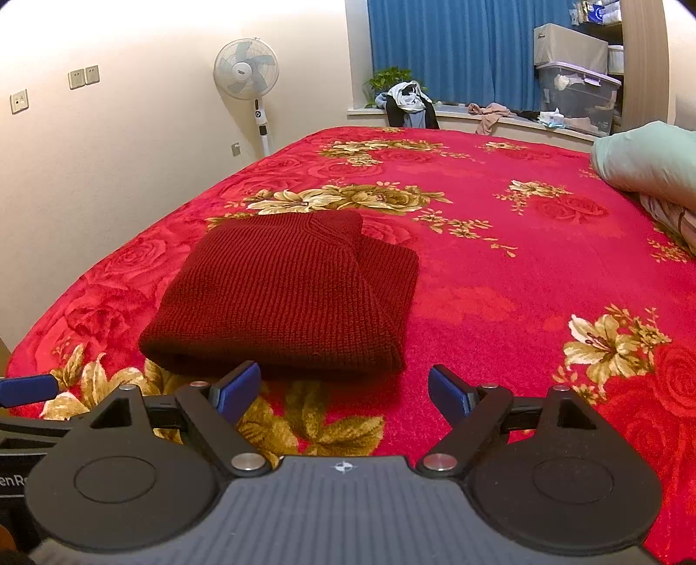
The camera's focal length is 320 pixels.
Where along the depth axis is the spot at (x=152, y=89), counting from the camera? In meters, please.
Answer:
1.31 meters
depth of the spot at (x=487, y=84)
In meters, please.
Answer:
2.04 meters
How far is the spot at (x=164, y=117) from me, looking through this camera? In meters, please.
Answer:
1.46 meters
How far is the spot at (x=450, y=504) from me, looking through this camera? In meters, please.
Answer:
0.04 meters
